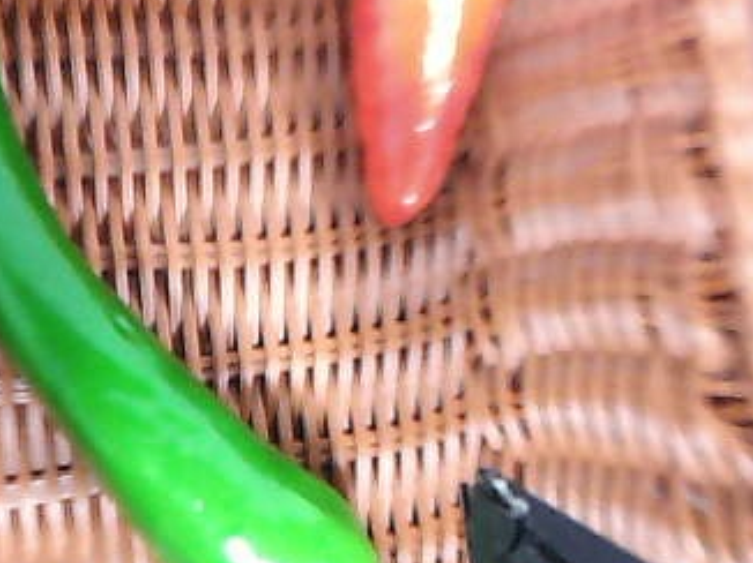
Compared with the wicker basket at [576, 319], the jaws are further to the left in the image.
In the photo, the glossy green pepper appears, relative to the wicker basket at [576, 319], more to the left.
